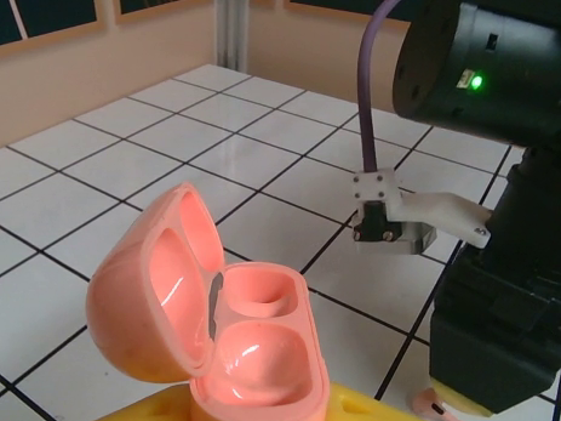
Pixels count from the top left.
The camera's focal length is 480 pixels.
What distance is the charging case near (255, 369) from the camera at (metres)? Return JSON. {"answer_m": 0.080}
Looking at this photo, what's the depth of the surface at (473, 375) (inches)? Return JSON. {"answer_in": 9.8}
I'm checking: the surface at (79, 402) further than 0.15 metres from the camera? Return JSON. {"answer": true}
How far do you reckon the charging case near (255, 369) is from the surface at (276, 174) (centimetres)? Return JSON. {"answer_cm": 47.0}
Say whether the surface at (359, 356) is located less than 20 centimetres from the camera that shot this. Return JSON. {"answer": false}
